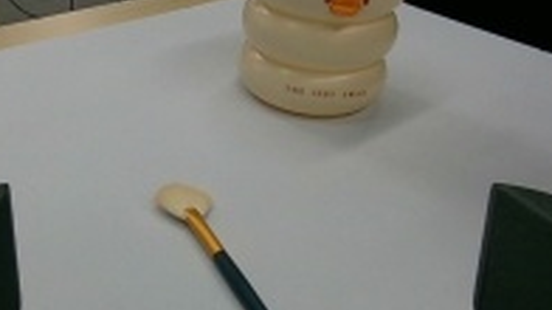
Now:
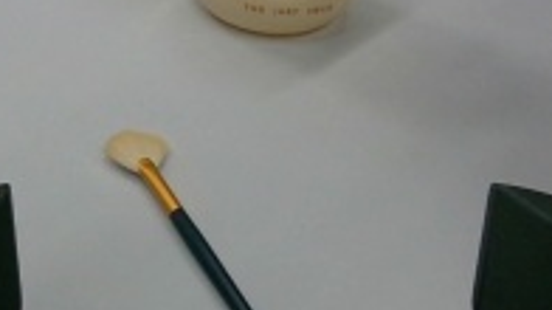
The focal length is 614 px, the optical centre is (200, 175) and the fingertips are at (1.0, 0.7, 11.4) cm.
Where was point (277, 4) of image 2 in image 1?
[316, 86]
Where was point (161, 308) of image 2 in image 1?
out of view
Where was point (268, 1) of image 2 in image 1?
[308, 84]
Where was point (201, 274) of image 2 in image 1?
[242, 308]
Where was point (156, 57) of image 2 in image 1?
[202, 128]
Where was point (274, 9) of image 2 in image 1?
[313, 91]
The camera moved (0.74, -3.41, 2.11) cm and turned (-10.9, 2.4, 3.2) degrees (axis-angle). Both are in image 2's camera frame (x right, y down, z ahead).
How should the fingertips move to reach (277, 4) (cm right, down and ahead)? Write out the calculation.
Same point in image 1: (316, 86)
Lens distortion: small
Corrected for the turn = (316, 86) rotated by (10.9, -2.4, -3.2) degrees = (286, -43)
Parallax in y = -43 - 4 = -47 px
Pixels from centre = -43 - 175 = -218 px
Depth = (focal length * move down - pixels from centre * move ahead) / parallax = (614 * (-3.41) - (-218) * 2.11) / (-47) = (-2093.74 - (-459.98)) / (-47) = -1633.76 / (-47) = 34.8 cm
Right of the camera = (x - centre x) * depth / focal length = (277 - 200) * 34.8 / 614 = 4.4 cm
Down from the camera = (y - centre y) * depth / focal length = (4 - 175) * 34.8 / 614 = -9.7 cm
Offset = (right, down, depth) - fingertips = (4.4, -9.7, 34.8) - (1.0, 0.7, 11.4) = (3.4, -10.4, 23.4) cm
If I closed now, would that point be between the fingertips? no
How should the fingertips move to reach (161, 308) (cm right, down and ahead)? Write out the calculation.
Same point in image 1: out of view, so can't triangulate
Estimated depth: about 23.5 cm
Right of the camera = (x - centre x) * depth / focal length = (161 - 200) * 23.5 / 614 = -1.5 cm
Down from the camera = (y - centre y) * depth / focal length = (308 - 175) * 23.5 / 614 = 5.1 cm
Offset = (right, down, depth) - fingertips = (-1.5, 5.1, 23.5) - (1.0, 0.7, 11.4) = (-2.5, 4.4, 12.1) cm
If I closed now, would that point be between the fingertips? no
